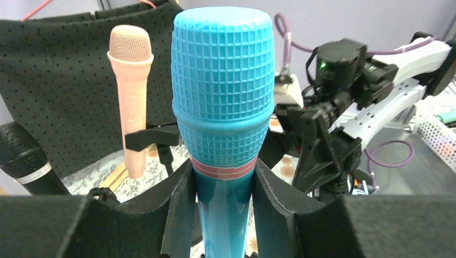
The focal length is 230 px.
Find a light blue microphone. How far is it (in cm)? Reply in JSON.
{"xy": [222, 49], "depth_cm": 7.4}
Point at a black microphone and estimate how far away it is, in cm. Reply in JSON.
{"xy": [24, 163], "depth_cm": 27.1}
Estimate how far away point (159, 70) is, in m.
0.552
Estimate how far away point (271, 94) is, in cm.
9.2
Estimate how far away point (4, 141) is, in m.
0.260
